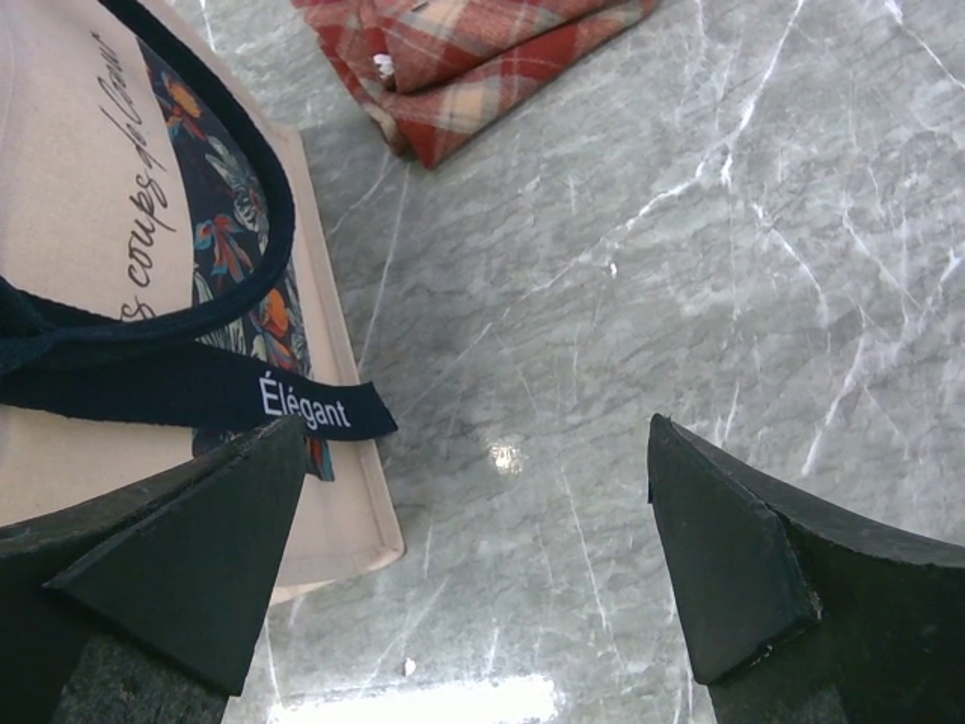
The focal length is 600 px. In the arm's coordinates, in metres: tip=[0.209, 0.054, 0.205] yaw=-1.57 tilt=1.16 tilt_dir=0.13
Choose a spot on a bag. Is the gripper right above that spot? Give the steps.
Bag: pixel (172, 320)
Where the gripper would land: (590, 481)
Offset right in the picture ≈ -0.126 m
Offset up in the picture ≈ 0.049 m
Picture right, in the arm's axes = (cos(yaw), sin(yaw)) = (cos(-1.57), sin(-1.57)) = (0.001, -1.000)
Picture up, in the arm's axes = (-sin(yaw), cos(yaw)) = (1.000, 0.001)
Move = offset right × picture right + offset up × picture up = -0.126 × (0.001, -1.000) + 0.049 × (1.000, 0.001) = (0.049, 0.126) m
New position = tip + move = (0.209, 0.054) + (0.049, 0.126) = (0.258, 0.180) m
Distance to move = √(0.049² + 0.126²) = 0.135 m
Lined up (within 0.02 m)? 0.135 ≥ 0.02, so no
